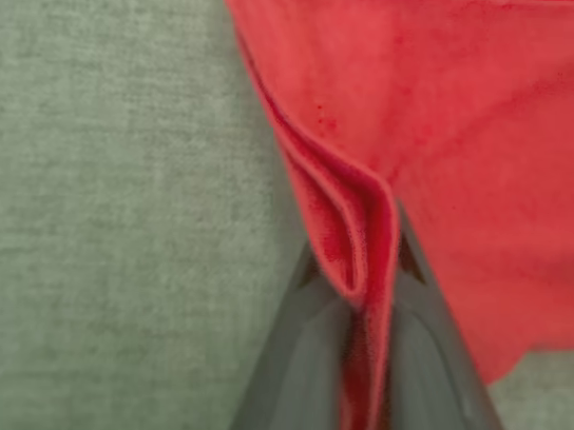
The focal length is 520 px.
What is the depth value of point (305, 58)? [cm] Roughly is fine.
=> Close to 10 centimeters.
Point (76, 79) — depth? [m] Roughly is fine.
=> Maybe 0.10 meters.
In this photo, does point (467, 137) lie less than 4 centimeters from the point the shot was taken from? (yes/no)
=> no
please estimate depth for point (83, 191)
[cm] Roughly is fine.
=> 10 centimeters, roughly.
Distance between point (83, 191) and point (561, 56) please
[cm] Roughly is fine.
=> Close to 11 centimeters.
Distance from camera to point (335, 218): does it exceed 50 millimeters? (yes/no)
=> yes
